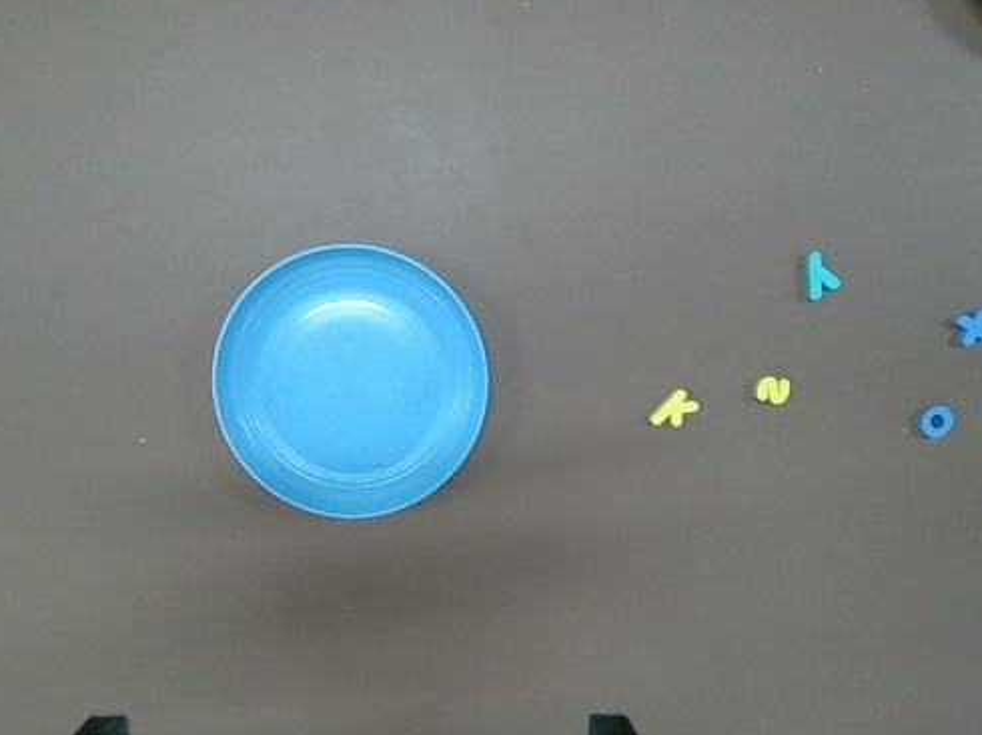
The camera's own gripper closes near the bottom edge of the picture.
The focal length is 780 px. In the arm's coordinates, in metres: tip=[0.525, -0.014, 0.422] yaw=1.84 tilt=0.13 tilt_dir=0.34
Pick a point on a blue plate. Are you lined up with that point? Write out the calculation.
Blue plate: pixel (349, 359)
Spot straight below the gripper: (391, 399)
Offset right in the picture ≈ -0.029 m
Offset up in the picture ≈ 0.030 m
Picture right, in the arm's axes = (cos(yaw), sin(yaw)) = (cos(1.84), sin(1.84)) = (-0.266, 0.964)
Picture up, in the arm's axes = (-sin(yaw), cos(yaw)) = (-0.964, -0.266)
Move = offset right × picture right + offset up × picture up = -0.029 × (-0.266, 0.964) + 0.030 × (-0.964, -0.266) = (-0.021, -0.036) m
New position = tip + move = (0.525, -0.014) + (-0.021, -0.036) = (0.504, -0.050) m
Length of the move = √((-0.021)² + (-0.036)²) = 0.042 m
Lined up (within 0.02 m)? 0.042 ≥ 0.02, so no
